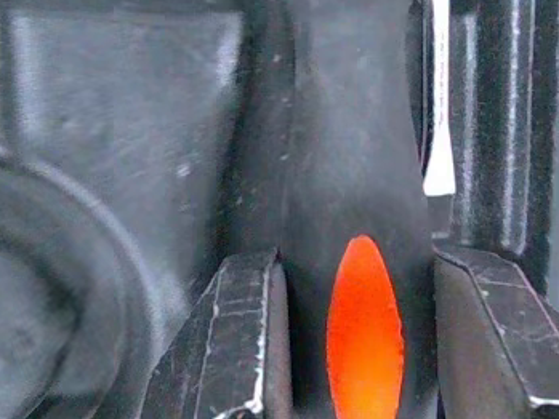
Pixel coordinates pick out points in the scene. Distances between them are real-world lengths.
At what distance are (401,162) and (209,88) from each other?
0.03m

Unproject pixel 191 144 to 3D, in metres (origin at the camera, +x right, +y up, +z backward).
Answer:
(-0.012, 0.009, -0.090)

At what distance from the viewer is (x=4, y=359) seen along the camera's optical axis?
84mm

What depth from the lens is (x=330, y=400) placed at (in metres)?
0.09

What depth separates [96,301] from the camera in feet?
0.29

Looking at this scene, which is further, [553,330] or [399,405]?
[399,405]

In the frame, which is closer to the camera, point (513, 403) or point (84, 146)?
point (513, 403)

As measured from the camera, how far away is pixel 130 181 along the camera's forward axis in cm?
8.8

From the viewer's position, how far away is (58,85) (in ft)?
0.28

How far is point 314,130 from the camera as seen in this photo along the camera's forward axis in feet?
0.31

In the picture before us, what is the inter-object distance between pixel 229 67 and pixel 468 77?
45 millimetres

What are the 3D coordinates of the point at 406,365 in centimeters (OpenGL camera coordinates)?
(1.9, -2.3, -9.2)

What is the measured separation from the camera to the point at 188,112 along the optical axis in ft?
0.30

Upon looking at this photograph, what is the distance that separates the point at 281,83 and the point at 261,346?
4.2cm

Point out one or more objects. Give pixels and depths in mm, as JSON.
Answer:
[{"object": "black-and-orange screwdriver handle", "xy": [357, 173], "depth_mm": 94}]

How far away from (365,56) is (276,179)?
22 millimetres

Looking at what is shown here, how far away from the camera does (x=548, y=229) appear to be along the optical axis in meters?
0.11

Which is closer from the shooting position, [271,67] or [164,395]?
[164,395]
